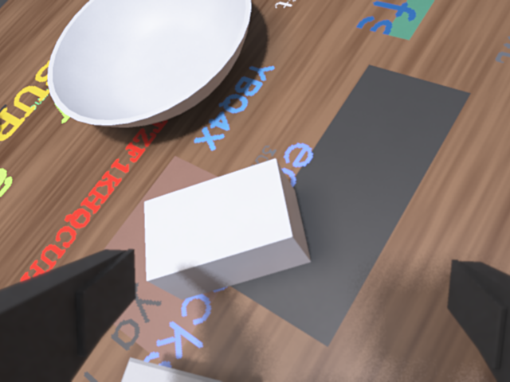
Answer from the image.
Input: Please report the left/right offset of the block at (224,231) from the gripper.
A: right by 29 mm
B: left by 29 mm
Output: B
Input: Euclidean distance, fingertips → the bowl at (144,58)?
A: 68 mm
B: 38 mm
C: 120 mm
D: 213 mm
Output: D
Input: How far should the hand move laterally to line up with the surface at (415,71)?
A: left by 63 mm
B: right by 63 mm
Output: B
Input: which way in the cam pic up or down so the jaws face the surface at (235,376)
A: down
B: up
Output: A
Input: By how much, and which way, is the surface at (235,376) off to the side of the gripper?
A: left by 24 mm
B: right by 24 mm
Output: A
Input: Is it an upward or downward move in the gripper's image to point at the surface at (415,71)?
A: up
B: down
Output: A
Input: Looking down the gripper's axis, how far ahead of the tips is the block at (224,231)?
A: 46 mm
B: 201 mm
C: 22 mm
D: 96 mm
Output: A
